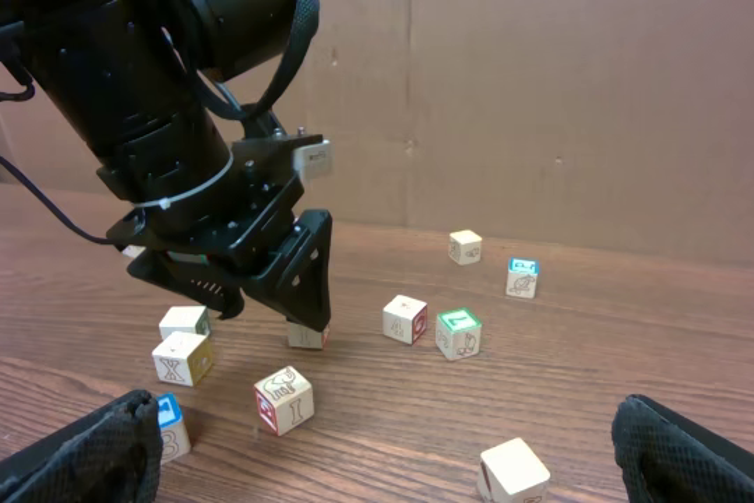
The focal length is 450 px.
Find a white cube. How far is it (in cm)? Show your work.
Pixel: (511, 475)
Opposite edges: (479, 470), (546, 470)
Apparent size = 546 − 479 = 67 px
Actual size ≈ 3.8 cm
Depth = focal length × actual size / apparent size = 450 × 3.8 / 67 = 25.5 cm
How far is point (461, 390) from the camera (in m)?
0.36
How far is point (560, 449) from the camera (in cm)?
30.6
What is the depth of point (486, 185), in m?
0.59
